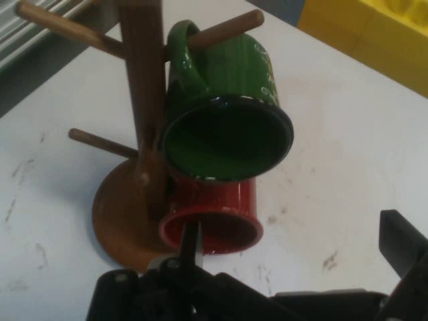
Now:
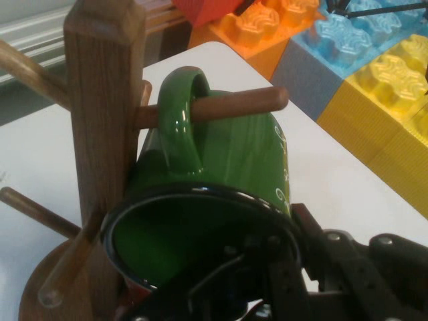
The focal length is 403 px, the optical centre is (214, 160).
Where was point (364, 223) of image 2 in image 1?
[349, 103]
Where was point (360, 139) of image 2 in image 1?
[340, 32]
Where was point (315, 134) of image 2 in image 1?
[294, 36]
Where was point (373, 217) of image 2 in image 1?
[356, 96]
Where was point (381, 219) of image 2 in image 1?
[363, 96]
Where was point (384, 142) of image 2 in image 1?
[362, 28]
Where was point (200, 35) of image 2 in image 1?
out of view
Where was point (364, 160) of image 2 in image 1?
[348, 51]
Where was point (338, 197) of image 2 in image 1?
[324, 87]
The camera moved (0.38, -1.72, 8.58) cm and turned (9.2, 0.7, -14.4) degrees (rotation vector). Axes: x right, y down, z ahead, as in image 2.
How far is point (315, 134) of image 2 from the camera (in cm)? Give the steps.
In image 1: (294, 36)
Lens distortion: small
With the camera's turn undone = (294, 36) rotated by (-9.2, -0.7, 14.4) degrees = (306, 126)
Parallax in x = 306 - 315 = -9 px, too small to triangulate
Estimated depth ≈ 58.5 cm
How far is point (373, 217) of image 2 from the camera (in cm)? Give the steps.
In image 1: (356, 96)
Lens distortion: small
With the camera's turn undone = (356, 96) rotated by (-9.2, -0.7, 14.4) degrees = (353, 197)
Parallax in x = 353 - 373 = -20 px
Pixels from centre = 353 - 214 = 139 px
Depth = (focal length × move right - pixels from centre × move ahead) / parallax = (403 × 0.38 - 139 × 8.58) / (-20) = (153.14 - 1192.62) / (-20) = -1039.48 / (-20) = 52.0 cm
